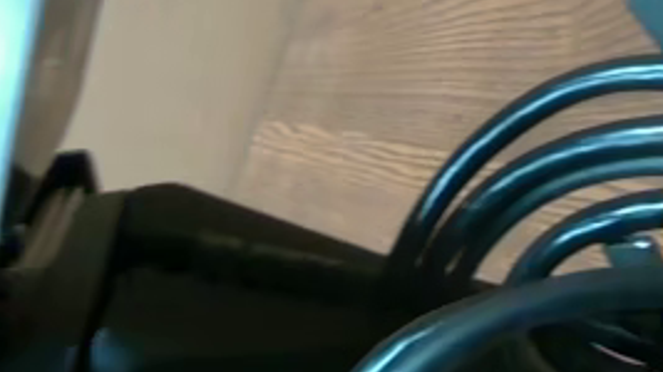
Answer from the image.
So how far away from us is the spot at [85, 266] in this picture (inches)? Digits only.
5.0
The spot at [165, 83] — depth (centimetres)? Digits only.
87.6
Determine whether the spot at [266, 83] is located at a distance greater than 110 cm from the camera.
no
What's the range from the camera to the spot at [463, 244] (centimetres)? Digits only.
12.8
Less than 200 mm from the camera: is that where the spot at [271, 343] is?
yes
